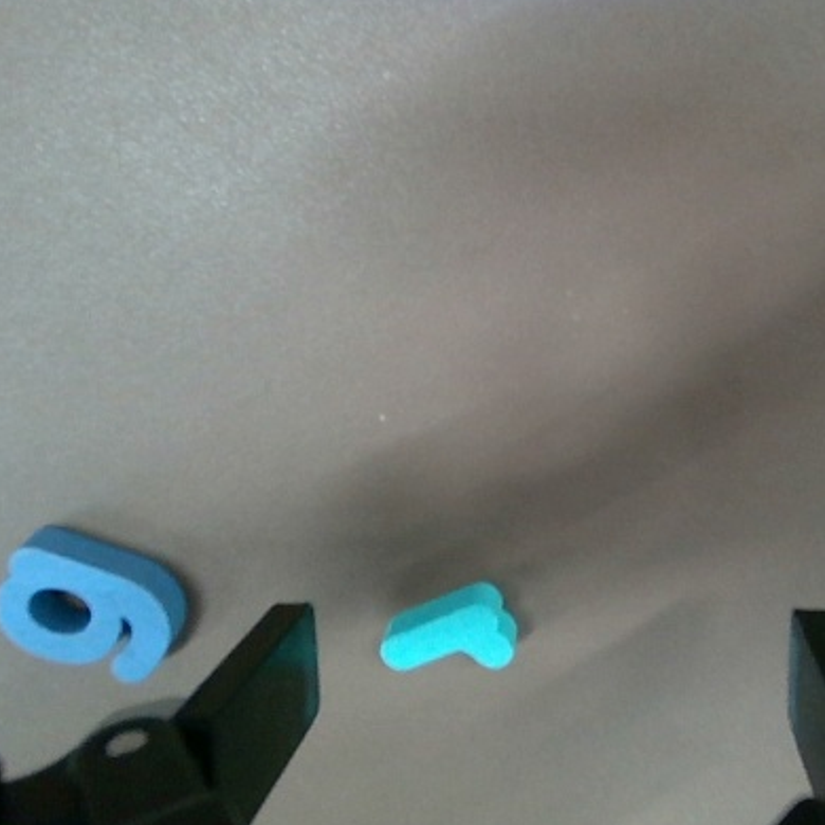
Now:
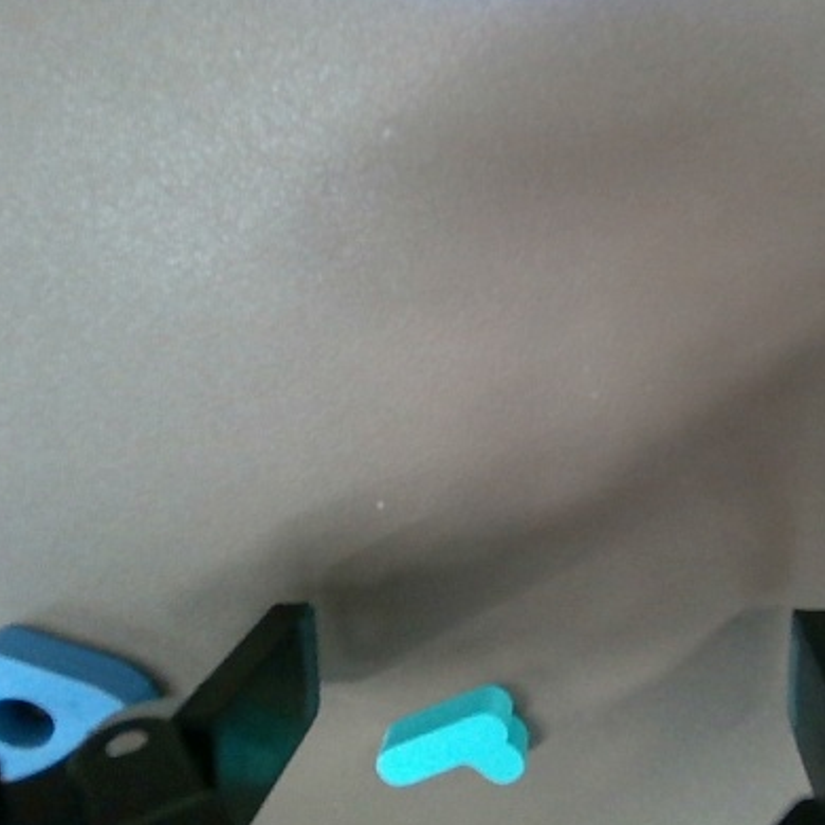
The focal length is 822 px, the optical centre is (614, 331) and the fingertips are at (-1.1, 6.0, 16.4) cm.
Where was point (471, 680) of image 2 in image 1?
[465, 578]
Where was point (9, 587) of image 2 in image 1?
[47, 490]
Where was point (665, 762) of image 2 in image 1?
[643, 656]
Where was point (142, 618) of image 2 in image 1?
[167, 520]
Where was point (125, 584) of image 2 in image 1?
[152, 489]
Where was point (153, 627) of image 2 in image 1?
[176, 528]
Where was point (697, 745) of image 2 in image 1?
[672, 639]
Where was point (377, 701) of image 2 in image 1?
[380, 596]
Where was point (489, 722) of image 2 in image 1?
[482, 614]
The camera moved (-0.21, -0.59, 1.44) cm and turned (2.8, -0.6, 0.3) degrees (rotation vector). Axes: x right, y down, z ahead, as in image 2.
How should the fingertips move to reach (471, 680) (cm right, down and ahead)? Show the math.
Match in image 1: (465, 578)
Lens distortion: small
With the camera's turn undone = (465, 578) rotated by (-2.8, 0.6, -0.3) degrees = (473, 623)
Parallax in y = 623 − 680 = -57 px
Pixels from centre = 623 − 331 = 292 px
Depth = (focal length × move down − pixels from centre × move ahead) / parallax = (822 × (-0.59) − 292 × 1.44) / (-57) = (-484.98 − 420.48) / (-57) = -905.46 / (-57) = 15.9 cm
Right of the camera = (x − centre x) × depth / focal length = (471 − 614) × 15.9 / 822 = -2.8 cm
Down from the camera = (y − centre y) × depth / focal length = (680 − 331) × 15.9 / 822 = 6.8 cm
From the fingertips = (right, down, depth) − fingertips = (-2.8, 6.8, 15.9) − (-1.1, 6.0, 16.4) = (-1.7, 0.8, -0.5) cm
Between the fingers? yes
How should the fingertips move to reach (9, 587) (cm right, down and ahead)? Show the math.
Match in image 1: (47, 490)
Lens distortion: small
With the camera's turn undone = (47, 490) rotated by (-2.8, 0.6, -0.3) degrees = (55, 534)
Parallax in y = 534 − 587 = -53 px
Pixels from centre = 534 − 331 = 203 px
Depth = (focal length × move down − pixels from centre × move ahead) / parallax = (822 × (-0.59) − 203 × 1.44) / (-53) = (-484.98 − 292.32) / (-53) = -777.3 / (-53) = 14.7 cm
Right of the camera ≈ -11.0 cm
Down from the camera ≈ 4.6 cm
From the fingertips = (right, down, depth) − fingertips = (-11.0, 4.6, 14.7) − (-1.1, 6.0, 16.4) = (-9.9, -1.4, -1.7) cm
Between the fingers? no
